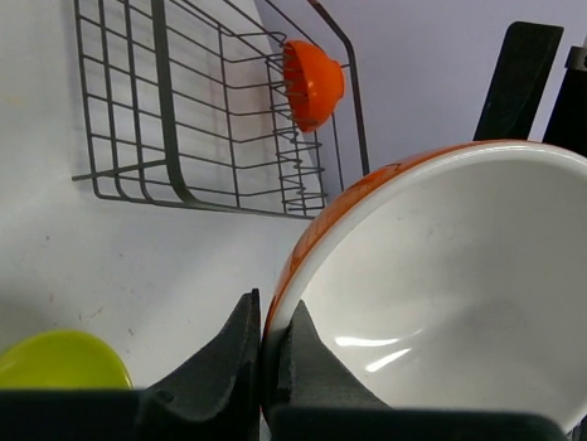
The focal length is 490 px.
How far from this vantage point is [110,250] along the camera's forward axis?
39.0 cm

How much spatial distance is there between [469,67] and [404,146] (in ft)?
0.48

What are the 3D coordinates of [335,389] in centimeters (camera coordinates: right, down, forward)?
(0.7, 2.8, 7.9)

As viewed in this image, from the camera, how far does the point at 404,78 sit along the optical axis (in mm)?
725

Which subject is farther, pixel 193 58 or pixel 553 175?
pixel 193 58

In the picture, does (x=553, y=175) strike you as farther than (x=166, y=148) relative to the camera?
No

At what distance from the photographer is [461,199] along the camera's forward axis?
0.506 feet

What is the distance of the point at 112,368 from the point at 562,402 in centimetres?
25.5

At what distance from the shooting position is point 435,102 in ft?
2.39

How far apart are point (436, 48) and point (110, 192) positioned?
0.50 m

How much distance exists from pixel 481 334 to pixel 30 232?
29.1 cm

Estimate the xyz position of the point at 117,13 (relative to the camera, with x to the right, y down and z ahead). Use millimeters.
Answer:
(-152, -179, 436)

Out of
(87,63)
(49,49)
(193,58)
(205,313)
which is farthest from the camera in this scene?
(193,58)

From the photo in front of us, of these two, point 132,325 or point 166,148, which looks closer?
point 166,148

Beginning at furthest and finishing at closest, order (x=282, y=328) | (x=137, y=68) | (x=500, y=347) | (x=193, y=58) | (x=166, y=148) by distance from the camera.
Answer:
1. (x=193, y=58)
2. (x=137, y=68)
3. (x=166, y=148)
4. (x=500, y=347)
5. (x=282, y=328)

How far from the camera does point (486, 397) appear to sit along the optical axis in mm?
170

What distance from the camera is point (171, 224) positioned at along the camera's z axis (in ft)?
1.51

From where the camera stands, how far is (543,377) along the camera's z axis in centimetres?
16.6

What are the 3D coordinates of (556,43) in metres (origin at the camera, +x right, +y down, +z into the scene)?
(0.105, -0.071, 0.199)

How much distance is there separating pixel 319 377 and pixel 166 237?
1.269 feet

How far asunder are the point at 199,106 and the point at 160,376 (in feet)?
0.90

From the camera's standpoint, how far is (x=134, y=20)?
453mm

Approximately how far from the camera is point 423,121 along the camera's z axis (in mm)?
749
